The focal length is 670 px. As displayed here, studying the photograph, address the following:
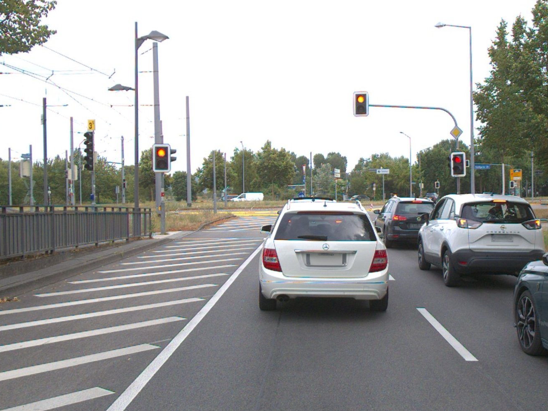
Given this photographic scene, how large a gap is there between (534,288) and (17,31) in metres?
9.13

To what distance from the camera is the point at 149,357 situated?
6650 millimetres

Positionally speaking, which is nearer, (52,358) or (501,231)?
(52,358)

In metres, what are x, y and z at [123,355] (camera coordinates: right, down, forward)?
(-1.46, 1.39, 6.64)

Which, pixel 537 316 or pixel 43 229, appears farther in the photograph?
pixel 43 229

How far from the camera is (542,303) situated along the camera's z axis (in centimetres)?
633

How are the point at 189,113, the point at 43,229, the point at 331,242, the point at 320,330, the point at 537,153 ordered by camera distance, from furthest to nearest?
1. the point at 189,113
2. the point at 537,153
3. the point at 43,229
4. the point at 331,242
5. the point at 320,330

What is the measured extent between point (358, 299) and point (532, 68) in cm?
2945

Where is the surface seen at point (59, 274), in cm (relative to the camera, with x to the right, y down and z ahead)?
(-378, 116, 1222)

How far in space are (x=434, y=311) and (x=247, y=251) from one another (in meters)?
9.49

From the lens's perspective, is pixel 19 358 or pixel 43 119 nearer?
pixel 19 358

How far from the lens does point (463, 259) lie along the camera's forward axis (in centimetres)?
1115

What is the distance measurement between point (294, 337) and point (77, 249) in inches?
352

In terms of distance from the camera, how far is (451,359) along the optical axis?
21.0ft

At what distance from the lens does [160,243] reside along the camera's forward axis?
2024cm

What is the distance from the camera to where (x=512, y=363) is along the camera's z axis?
6252 mm

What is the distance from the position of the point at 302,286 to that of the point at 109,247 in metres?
10.00

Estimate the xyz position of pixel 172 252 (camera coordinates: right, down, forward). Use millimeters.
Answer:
(-2692, 1193, 18167)

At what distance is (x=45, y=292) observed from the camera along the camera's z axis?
10.9 meters

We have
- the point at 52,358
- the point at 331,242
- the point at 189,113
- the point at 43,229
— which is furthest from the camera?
the point at 189,113

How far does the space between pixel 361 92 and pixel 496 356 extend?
22.3m

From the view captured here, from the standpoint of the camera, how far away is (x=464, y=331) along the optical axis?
7696mm

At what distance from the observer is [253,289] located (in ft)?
36.5
